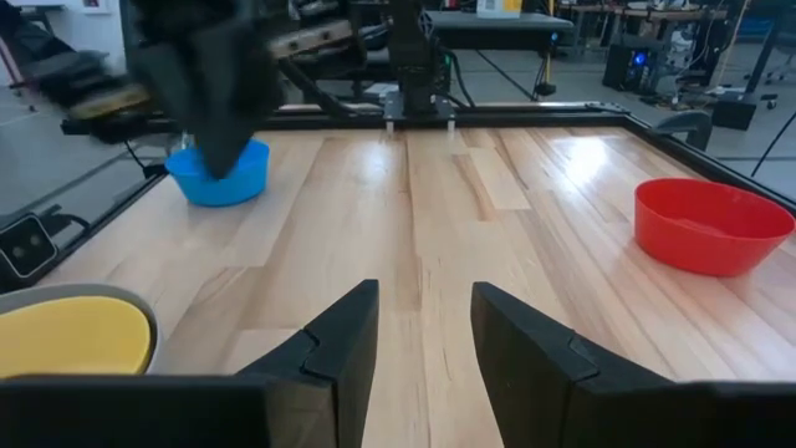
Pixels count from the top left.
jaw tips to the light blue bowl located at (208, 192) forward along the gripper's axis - 35 cm.
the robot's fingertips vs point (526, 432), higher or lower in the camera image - Higher.
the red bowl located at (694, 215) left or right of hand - Right.
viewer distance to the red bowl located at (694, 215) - 41 cm.
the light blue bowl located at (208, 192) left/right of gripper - Left.
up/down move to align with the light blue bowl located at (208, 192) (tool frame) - Down: 7 cm.
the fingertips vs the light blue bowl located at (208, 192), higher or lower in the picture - Lower.
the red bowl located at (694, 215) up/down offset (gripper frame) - Down: 8 cm.
